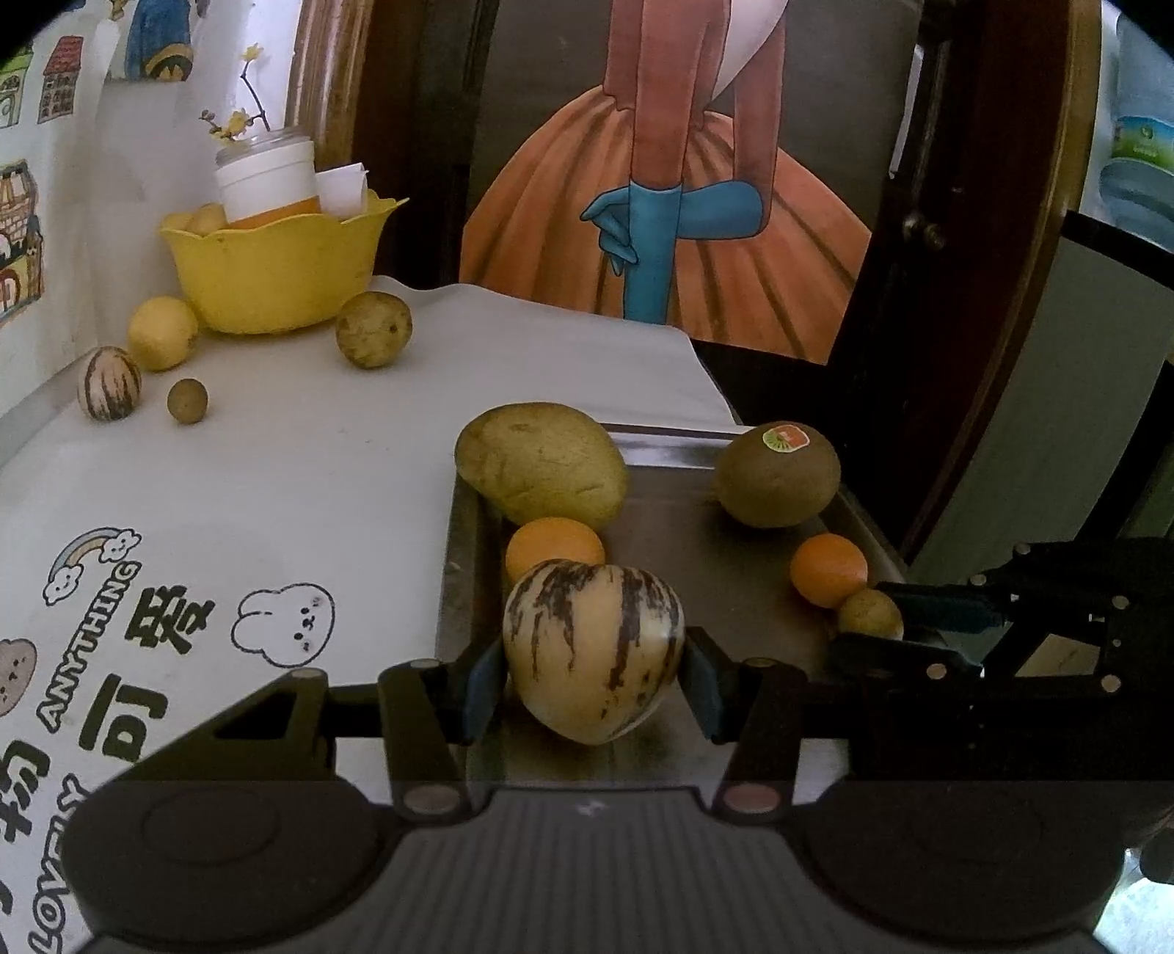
**Question:** Hey, how wide's the striped melon located at (593, 641)?
(a) 21 millimeters (b) 46 millimeters
**Answer:** (b) 46 millimeters

**Question:** Measure how far the large yellow-green fruit located at (540, 459) and the striped melon located at (593, 641) are from each other.
(a) 143 millimeters (b) 225 millimeters (c) 91 millimeters
**Answer:** (c) 91 millimeters

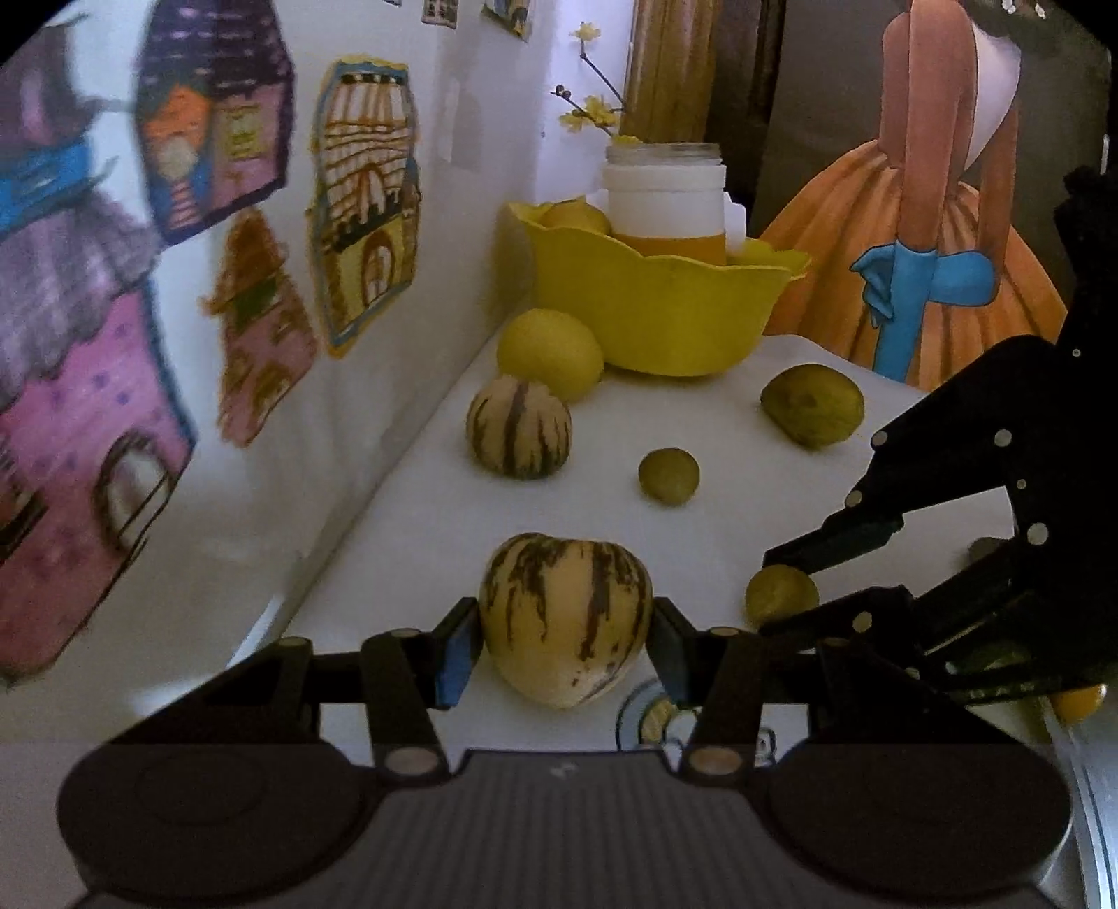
**Question:** Measure how far the striped melon located at (518, 427) and the yellow basket located at (681, 317) are from each other.
(a) 282 millimeters (b) 31 millimeters (c) 64 millimeters (d) 134 millimeters
**Answer:** (d) 134 millimeters

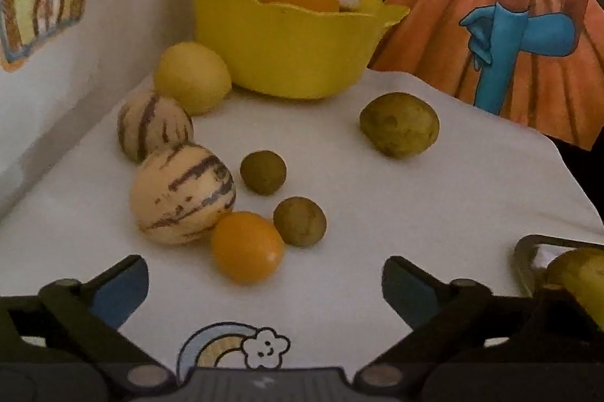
**Question:** Measure how far the brown round fruit located at (298, 219) and the small orange located at (247, 248) are from each other.
(a) 5 millimeters (b) 41 millimeters (c) 20 millimeters (d) 10 millimeters
**Answer:** (b) 41 millimeters

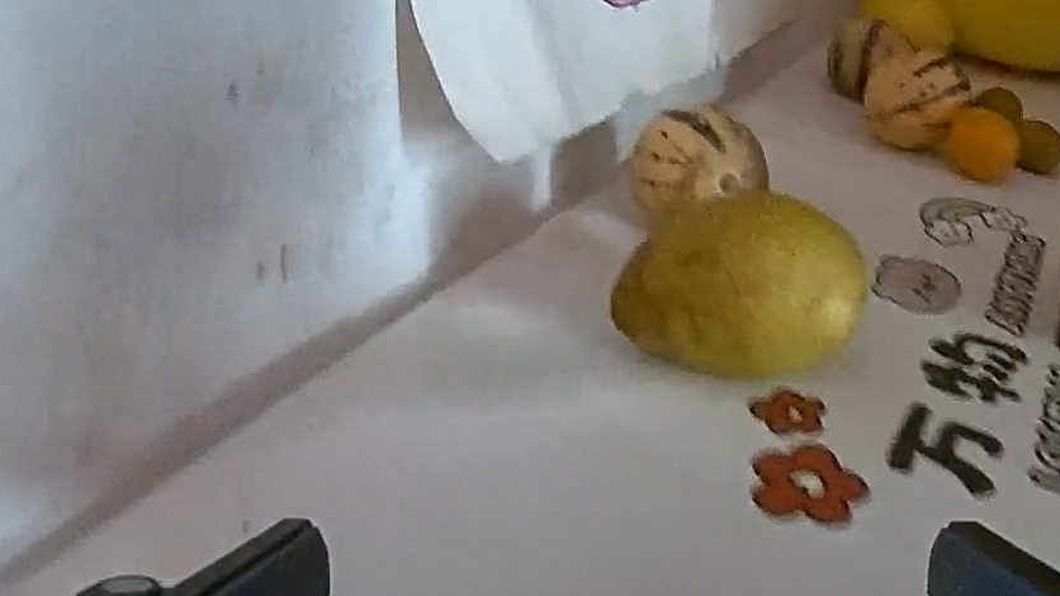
**Question:** Measure how far the lemon located at (905, 8) and the yellow bowl located at (1046, 8) are from each other.
(a) 94 millimeters (b) 204 millimeters
**Answer:** (a) 94 millimeters

